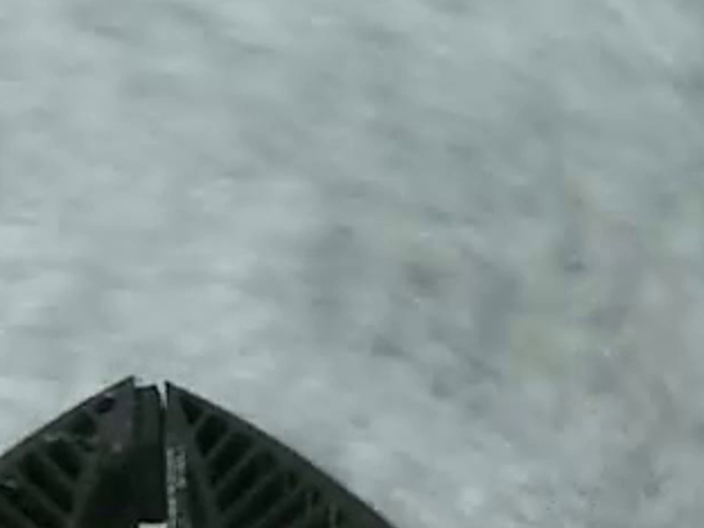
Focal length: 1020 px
> Depth estimate for the spot at [377, 350], please. (Unit: inches)
6.2 inches
> Where along the depth axis is the spot at [425, 238], counting from the camera? (Unit: inches)
6.1 inches
> Depth reading at the spot at [170, 312]? (Unit: inches)
6.0 inches
> depth of the spot at [542, 319]
(Unit: inches)
6.3 inches
> What's the spatial distance between the spot at [136, 348] and the spot at [235, 5]? (Unit: inches)
2.1 inches
